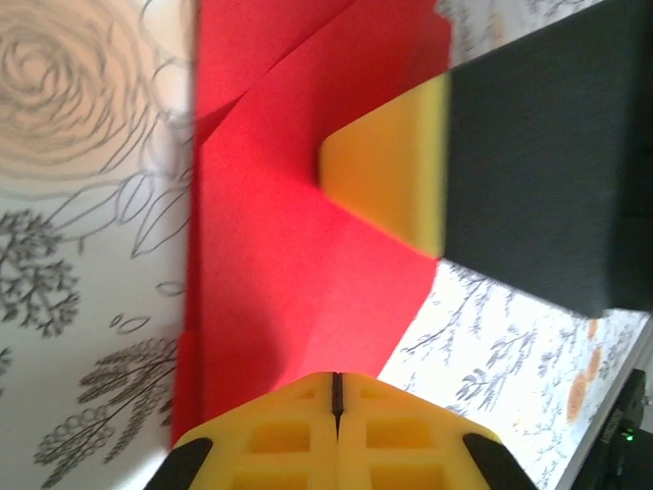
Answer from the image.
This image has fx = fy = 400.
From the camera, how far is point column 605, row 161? 7 centimetres
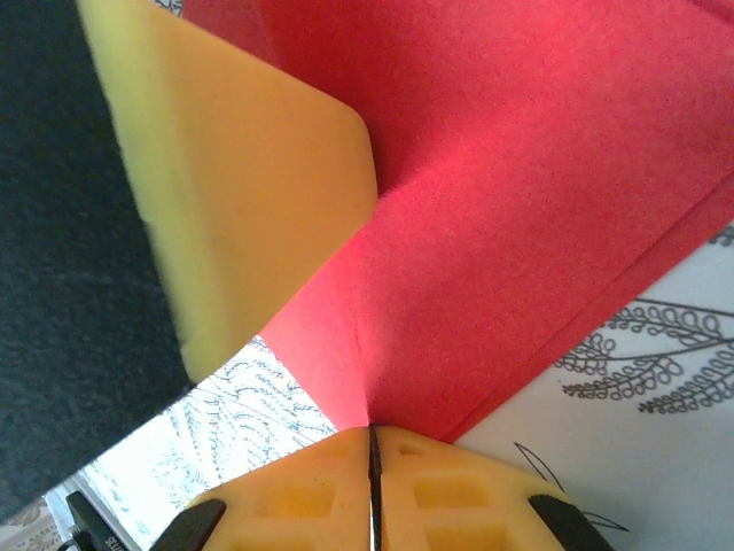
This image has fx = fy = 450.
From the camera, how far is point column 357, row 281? 8 centimetres
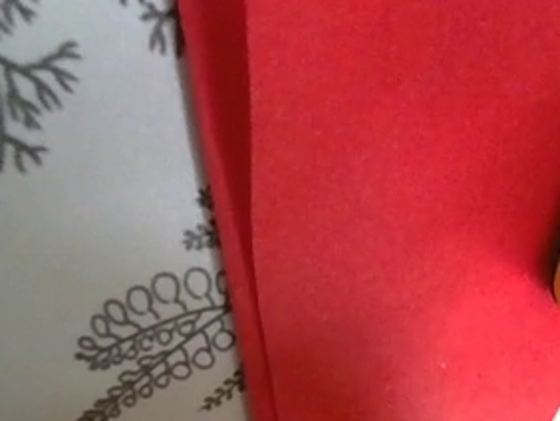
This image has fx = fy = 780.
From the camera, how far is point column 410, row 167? 7 centimetres
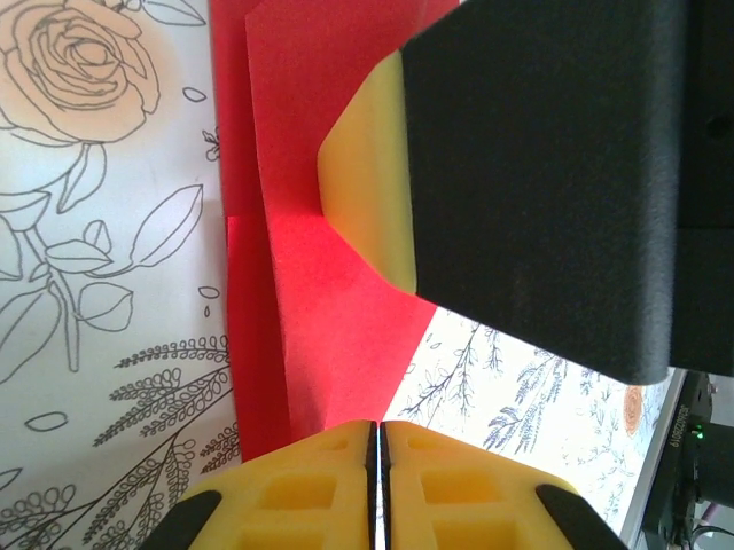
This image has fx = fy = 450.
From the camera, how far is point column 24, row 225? 7 centimetres
